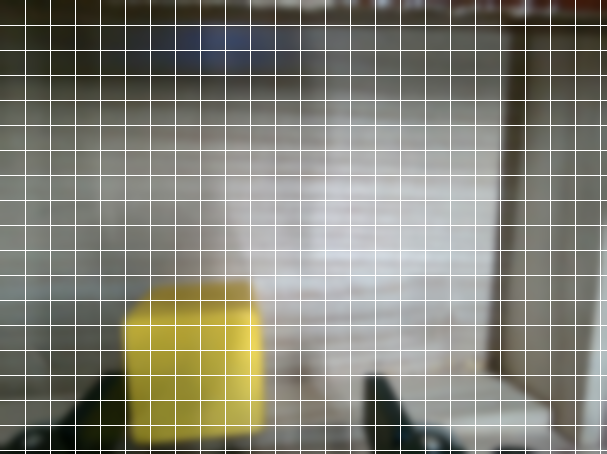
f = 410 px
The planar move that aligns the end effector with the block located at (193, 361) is 2 centimeters left and 2 centimeters up.
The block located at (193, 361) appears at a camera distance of 14 centimeters.
